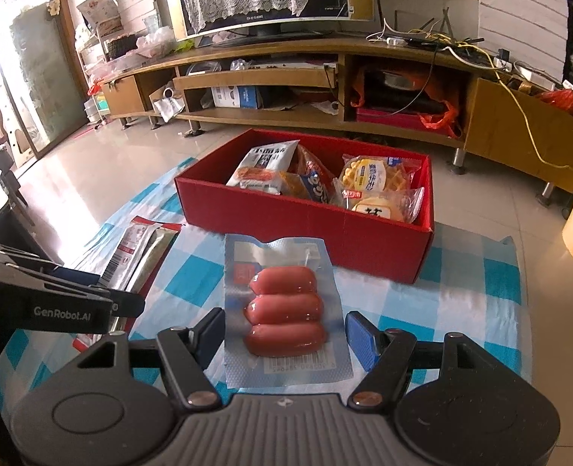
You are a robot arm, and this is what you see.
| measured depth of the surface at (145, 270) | 193 millimeters. |
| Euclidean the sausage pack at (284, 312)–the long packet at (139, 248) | 141 millimeters. |
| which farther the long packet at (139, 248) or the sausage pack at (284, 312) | The long packet. |
